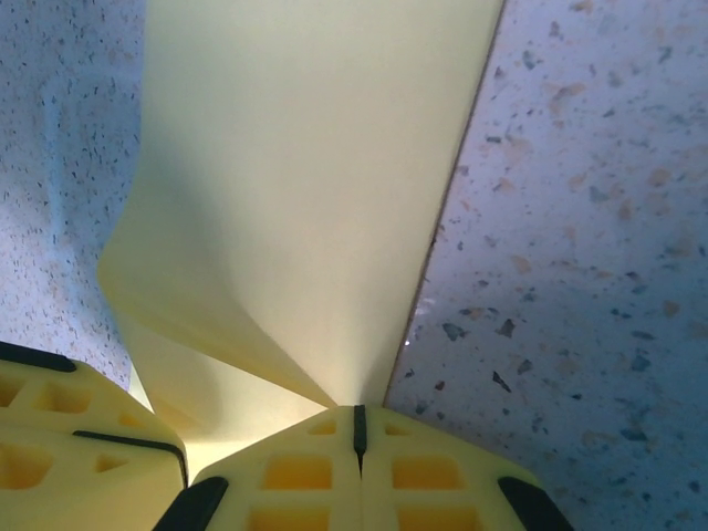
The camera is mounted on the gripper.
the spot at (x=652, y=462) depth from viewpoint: 7 cm.
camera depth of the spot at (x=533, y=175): 7 cm.
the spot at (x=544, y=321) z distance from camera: 7 cm.
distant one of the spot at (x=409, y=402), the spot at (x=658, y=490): The spot at (x=409, y=402).
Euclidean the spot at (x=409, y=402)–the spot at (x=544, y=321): 3 cm.
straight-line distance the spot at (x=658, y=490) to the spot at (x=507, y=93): 7 cm.
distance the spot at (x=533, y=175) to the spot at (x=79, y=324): 18 cm.
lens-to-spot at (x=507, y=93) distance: 7 cm.
